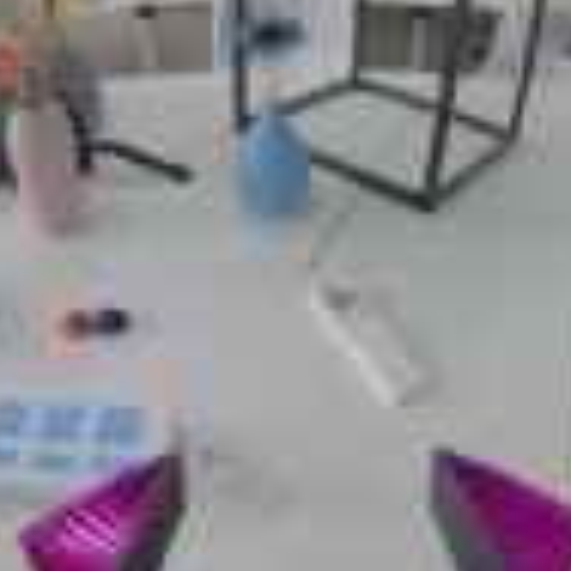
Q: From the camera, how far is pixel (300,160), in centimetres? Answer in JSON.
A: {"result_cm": 59.1}
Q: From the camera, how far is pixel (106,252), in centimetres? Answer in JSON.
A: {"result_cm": 57.4}
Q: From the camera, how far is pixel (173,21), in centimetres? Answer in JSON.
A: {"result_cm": 262.6}
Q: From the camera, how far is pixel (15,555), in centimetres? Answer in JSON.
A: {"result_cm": 8.8}
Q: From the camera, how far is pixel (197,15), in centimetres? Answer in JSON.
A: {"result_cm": 261.4}
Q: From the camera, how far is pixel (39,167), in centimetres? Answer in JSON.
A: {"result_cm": 53.5}
